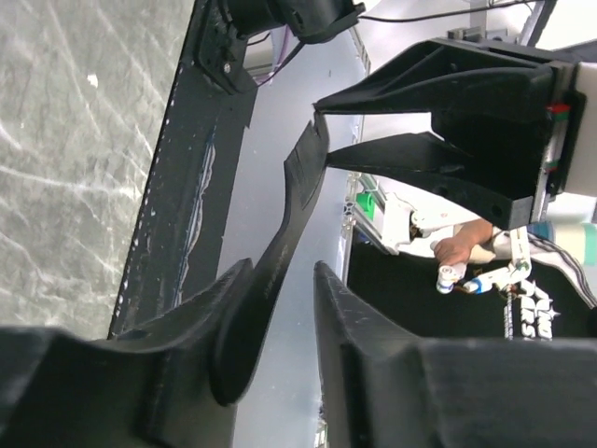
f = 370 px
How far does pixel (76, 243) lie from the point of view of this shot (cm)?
Somewhere near 28.1 cm.
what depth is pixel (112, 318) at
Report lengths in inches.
Approximately 12.2 in.
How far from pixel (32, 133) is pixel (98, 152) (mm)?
It comes to 49 mm.
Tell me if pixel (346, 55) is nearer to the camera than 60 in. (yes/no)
yes
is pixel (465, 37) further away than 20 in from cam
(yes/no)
no
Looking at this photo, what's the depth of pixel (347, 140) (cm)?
I'd estimate 80.3 cm.
